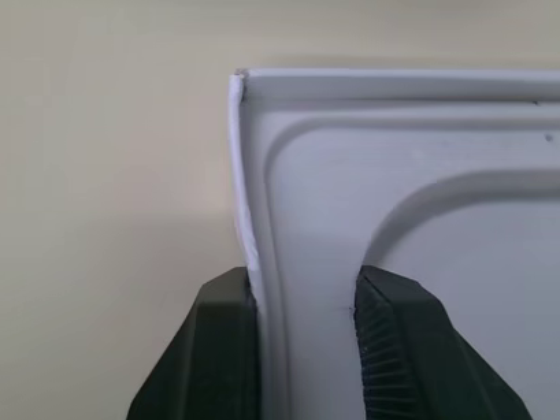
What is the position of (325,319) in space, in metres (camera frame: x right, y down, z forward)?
(0.008, 0.019, 0.091)

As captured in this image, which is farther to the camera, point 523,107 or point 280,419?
point 523,107

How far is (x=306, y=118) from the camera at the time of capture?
0.11m

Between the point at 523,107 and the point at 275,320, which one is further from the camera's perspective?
the point at 523,107

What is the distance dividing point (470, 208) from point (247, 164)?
48 mm

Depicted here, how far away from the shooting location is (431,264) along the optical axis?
10.9 cm

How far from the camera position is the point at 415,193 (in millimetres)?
109

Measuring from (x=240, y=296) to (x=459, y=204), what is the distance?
5.8 centimetres

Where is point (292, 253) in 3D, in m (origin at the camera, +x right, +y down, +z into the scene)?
(0.002, 0.008, 0.096)

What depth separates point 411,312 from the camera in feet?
0.24

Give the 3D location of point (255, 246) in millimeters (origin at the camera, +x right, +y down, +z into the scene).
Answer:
(-4, 7, 94)

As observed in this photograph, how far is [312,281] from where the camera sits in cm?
9.4

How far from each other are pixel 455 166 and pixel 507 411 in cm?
6.0

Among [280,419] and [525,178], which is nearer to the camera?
[280,419]

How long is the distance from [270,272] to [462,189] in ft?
0.15

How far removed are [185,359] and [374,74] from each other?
0.07 meters

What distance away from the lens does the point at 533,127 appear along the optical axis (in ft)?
0.39

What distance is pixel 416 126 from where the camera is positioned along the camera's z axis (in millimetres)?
114

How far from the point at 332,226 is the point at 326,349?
23 millimetres

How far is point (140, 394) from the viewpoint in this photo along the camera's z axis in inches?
2.55

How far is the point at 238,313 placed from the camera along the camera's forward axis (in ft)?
0.24
